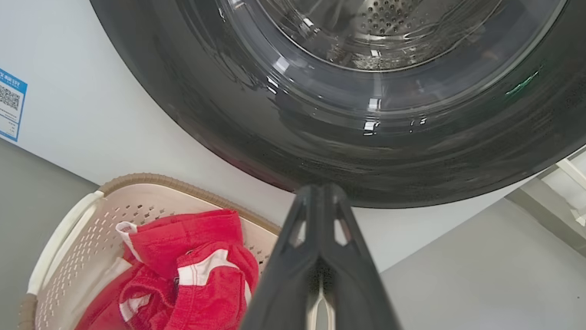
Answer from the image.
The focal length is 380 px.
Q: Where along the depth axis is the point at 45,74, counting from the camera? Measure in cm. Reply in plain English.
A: Roughly 42.6 cm.
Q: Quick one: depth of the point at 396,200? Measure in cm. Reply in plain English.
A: Approximately 40.2 cm.
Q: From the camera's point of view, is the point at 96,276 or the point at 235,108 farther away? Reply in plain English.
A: It would be the point at 96,276.
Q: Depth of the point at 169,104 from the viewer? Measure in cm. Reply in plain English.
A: 37.6 cm from the camera.
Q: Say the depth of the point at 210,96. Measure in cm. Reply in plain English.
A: I'd estimate 36.5 cm.
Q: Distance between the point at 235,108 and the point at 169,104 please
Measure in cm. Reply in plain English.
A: 6.3 cm
